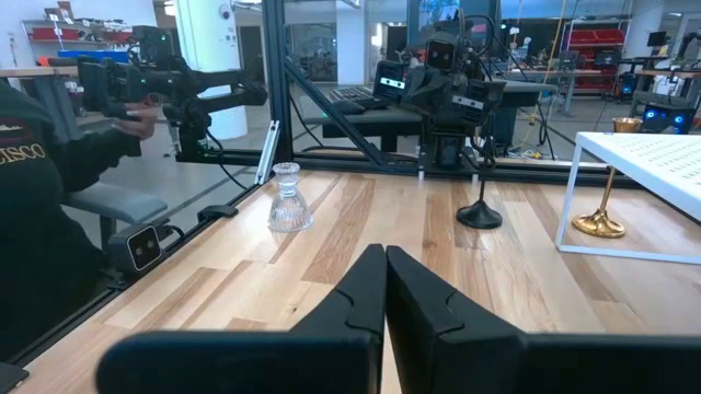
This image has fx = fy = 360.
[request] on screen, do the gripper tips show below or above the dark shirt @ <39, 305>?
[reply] Above.
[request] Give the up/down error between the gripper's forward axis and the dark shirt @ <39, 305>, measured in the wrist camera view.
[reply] Down 18.1 centimeters.
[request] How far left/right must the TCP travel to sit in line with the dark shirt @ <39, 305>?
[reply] Left 33.9 centimeters.
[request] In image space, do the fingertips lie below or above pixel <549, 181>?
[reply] Below.
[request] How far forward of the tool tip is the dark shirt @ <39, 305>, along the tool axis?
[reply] 21.6 centimeters.
